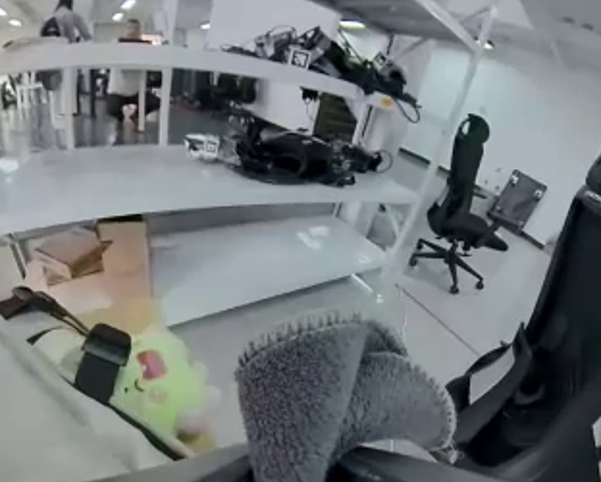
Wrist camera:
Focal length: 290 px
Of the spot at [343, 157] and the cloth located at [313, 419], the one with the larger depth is the spot at [343, 157].
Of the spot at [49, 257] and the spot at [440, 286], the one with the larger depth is the spot at [440, 286].
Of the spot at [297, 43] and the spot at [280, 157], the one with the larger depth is the spot at [280, 157].
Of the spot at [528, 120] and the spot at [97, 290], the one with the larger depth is the spot at [528, 120].
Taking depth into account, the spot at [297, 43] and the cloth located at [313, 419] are 114.1 cm apart.
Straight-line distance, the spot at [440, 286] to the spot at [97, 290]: 210.9 cm.
